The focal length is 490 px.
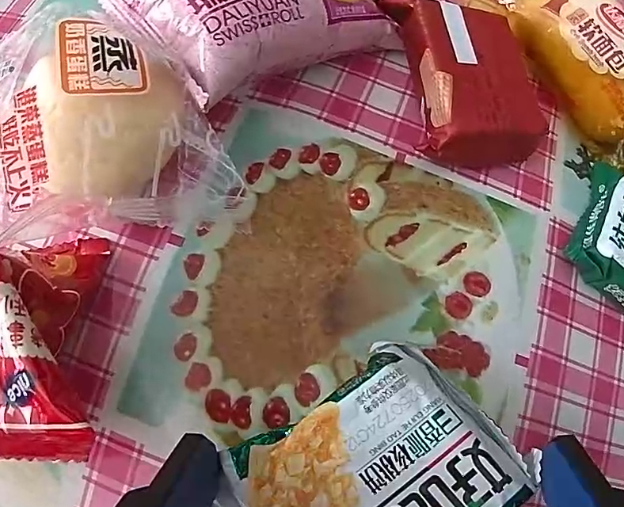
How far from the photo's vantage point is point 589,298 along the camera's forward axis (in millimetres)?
161

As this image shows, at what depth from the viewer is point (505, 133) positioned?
0.514 ft

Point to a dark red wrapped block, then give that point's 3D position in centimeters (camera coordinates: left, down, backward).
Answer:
(474, 84), at (-5.5, -6.1, -15.9)

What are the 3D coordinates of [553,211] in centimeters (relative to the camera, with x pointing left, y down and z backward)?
(-9.3, -1.8, -17.2)

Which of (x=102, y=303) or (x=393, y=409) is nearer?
(x=393, y=409)

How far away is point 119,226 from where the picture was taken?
0.497ft

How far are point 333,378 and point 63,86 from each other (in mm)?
113

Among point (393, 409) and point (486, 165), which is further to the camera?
point (486, 165)

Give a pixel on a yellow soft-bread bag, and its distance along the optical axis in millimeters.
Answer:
(601, 60), 155 millimeters

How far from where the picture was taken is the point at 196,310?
0.144 m

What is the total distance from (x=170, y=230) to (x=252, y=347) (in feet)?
0.151

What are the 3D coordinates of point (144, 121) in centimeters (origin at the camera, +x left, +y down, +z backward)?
(4.5, -3.6, -12.2)

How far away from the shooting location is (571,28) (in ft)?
0.520

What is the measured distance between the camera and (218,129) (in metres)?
0.169

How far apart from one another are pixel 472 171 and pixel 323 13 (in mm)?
80

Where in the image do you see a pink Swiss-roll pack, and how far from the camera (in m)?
(243, 21), 0.132 m

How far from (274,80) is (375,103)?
40 millimetres

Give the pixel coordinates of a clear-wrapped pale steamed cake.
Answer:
(93,124)

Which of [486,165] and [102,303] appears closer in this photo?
[102,303]

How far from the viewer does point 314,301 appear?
148 mm

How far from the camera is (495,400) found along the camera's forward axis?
0.141 m
